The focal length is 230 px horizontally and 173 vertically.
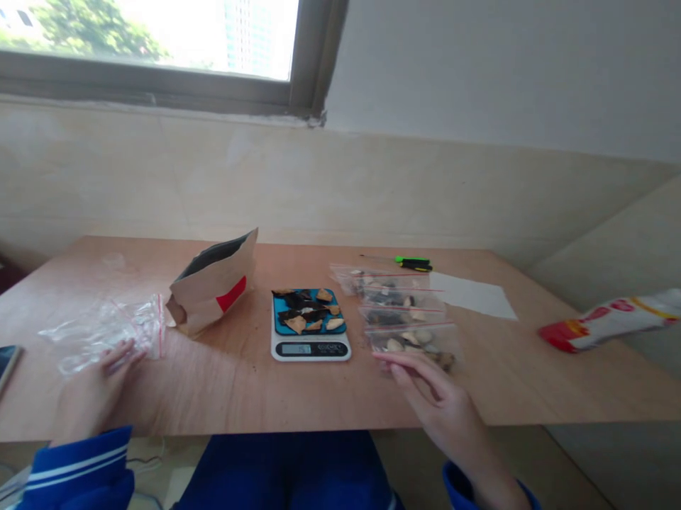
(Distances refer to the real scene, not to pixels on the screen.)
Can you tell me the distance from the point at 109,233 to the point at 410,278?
78.7 cm

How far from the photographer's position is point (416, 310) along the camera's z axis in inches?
19.16

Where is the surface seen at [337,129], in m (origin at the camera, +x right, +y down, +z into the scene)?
(-0.010, -0.328, 0.460)

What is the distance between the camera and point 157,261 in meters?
0.466

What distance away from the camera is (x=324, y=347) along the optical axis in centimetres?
38.6

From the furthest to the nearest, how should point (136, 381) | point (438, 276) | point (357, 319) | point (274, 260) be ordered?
point (438, 276), point (274, 260), point (357, 319), point (136, 381)

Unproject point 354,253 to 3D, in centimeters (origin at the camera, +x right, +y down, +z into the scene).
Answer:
(3.5, -0.4, 67.8)

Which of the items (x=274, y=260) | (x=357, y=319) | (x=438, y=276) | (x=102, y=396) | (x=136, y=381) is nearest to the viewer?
(x=102, y=396)

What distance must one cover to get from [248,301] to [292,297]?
0.327 ft

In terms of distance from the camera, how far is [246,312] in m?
0.415

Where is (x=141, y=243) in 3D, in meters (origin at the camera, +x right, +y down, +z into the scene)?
(-0.544, -0.044, 0.516)

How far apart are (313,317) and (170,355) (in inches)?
9.71

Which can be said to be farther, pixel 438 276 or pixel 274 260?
pixel 438 276

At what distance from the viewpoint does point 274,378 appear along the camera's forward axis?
0.327 m

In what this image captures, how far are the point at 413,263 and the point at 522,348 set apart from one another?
0.986 ft

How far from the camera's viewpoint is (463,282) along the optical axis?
0.664m

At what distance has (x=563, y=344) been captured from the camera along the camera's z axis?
527mm

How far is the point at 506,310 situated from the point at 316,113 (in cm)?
68.1

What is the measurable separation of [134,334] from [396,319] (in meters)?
0.459

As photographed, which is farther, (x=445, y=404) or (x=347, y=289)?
(x=347, y=289)

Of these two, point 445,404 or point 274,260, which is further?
point 274,260

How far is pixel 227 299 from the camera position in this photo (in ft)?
1.055

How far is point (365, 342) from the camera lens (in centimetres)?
42.3
